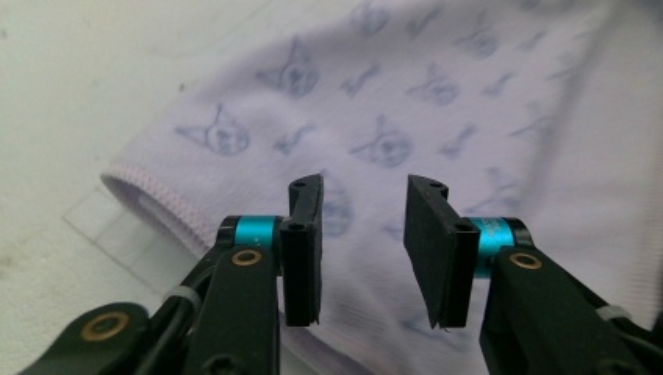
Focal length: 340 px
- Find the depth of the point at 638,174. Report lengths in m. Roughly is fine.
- About 0.18 meters.
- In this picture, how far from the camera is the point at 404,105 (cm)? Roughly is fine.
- About 20 centimeters.
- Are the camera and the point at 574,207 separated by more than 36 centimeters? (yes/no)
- No.
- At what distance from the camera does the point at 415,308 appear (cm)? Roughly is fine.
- About 12 centimeters.
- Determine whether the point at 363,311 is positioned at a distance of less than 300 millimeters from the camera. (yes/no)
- Yes.
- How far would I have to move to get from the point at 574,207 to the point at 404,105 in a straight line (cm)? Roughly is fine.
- About 10 centimeters.
